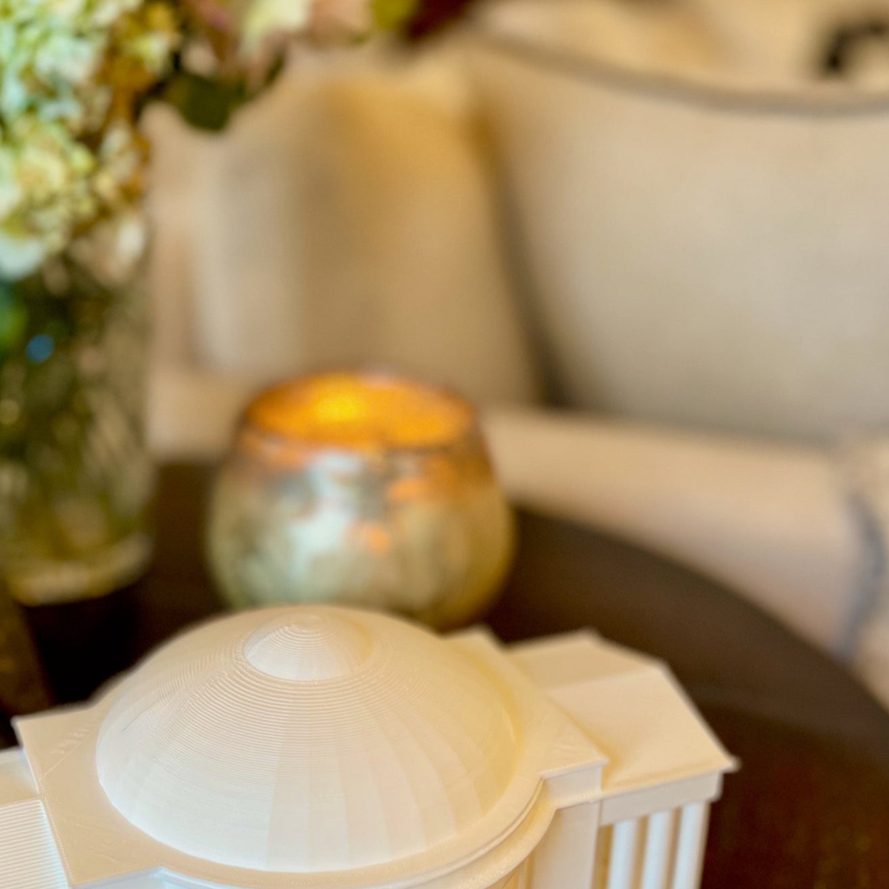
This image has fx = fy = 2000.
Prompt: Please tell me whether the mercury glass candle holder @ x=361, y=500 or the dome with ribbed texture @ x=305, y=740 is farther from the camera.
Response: mercury glass candle holder

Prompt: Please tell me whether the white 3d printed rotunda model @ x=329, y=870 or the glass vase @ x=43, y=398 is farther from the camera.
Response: glass vase

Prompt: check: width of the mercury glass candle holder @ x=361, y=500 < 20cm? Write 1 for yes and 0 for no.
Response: 1

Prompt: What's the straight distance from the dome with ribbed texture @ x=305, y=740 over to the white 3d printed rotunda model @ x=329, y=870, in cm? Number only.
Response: 3

